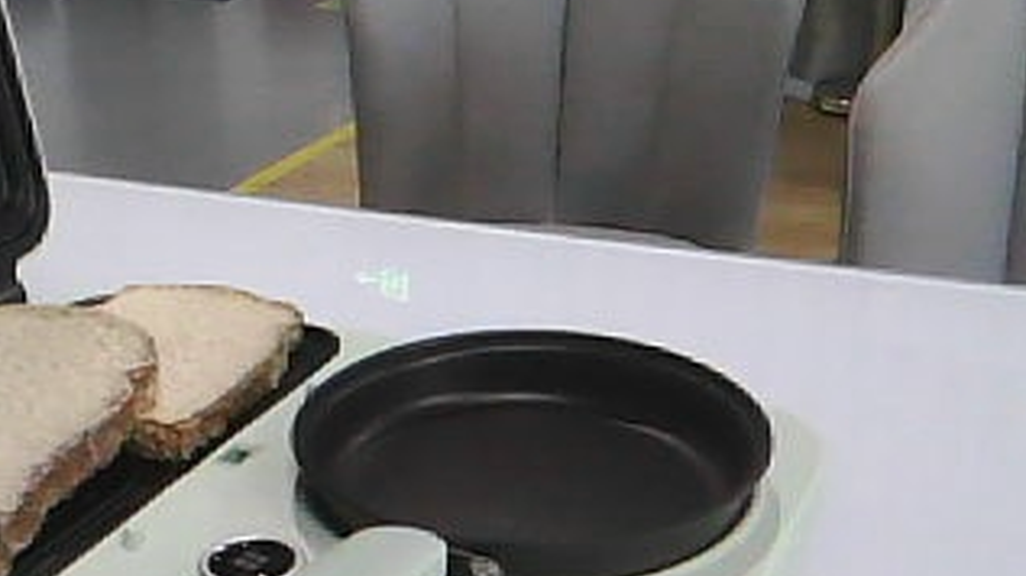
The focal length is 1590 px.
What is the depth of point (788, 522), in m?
0.52
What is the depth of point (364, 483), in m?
0.55
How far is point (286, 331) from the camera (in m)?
0.65
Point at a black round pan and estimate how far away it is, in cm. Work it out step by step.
Pixel: (568, 461)
Endpoints: (299, 457), (768, 457)
Apparent size = 768 - 299 = 469 px
Actual size ≈ 15.6 cm
Distance from the camera = focal length * actual size / apparent size = 1590 * 15.6 / 469 = 52.9 cm
